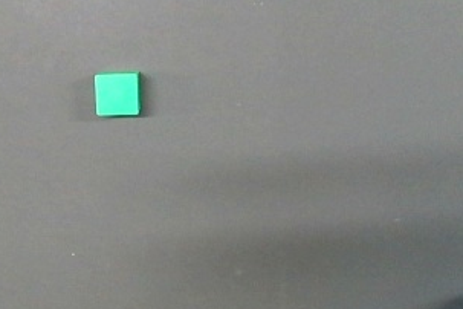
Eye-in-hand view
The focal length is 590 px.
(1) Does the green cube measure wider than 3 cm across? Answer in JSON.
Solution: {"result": true}
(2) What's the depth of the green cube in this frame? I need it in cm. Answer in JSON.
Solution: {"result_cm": 50.5}
